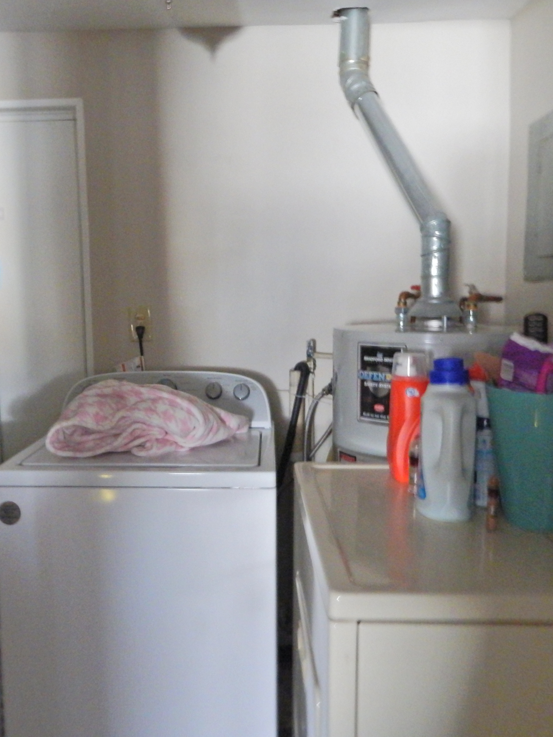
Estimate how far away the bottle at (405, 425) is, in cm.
142.0
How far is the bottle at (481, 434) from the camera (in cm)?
126.0
